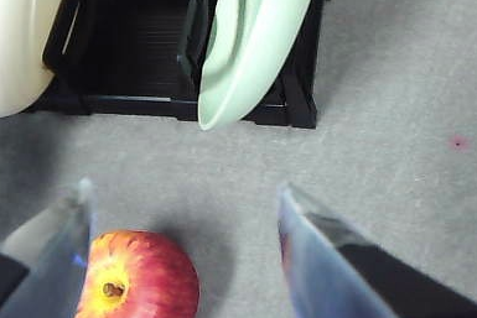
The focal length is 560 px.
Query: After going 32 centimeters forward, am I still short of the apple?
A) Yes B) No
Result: B)
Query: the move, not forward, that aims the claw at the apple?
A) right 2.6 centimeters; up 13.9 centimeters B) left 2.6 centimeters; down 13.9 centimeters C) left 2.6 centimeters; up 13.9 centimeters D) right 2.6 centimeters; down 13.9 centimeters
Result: B)
